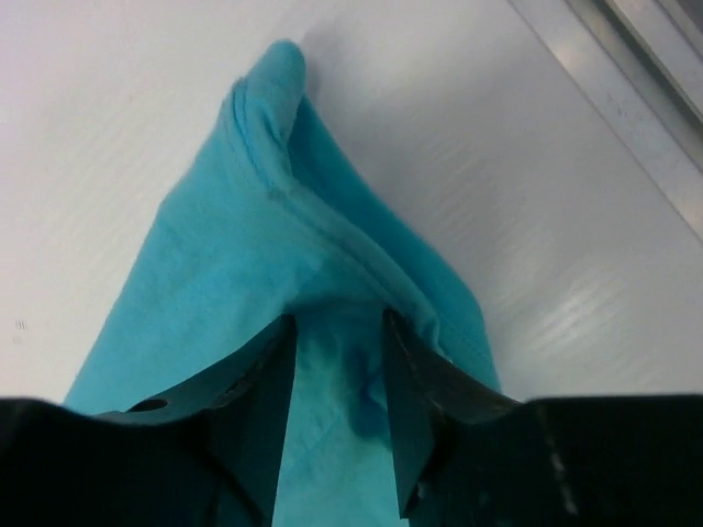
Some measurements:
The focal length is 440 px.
- How far does the metal rail @ (637, 88) lie from the point of view of this shot?
- It's about 13.6 cm away.
- Nearer to camera: the surface at (148, 21), or the surface at (148, 406)?
- The surface at (148, 406) is closer.
- Say the depth of the surface at (163, 176).
- Roughly 16.1 cm from the viewpoint.
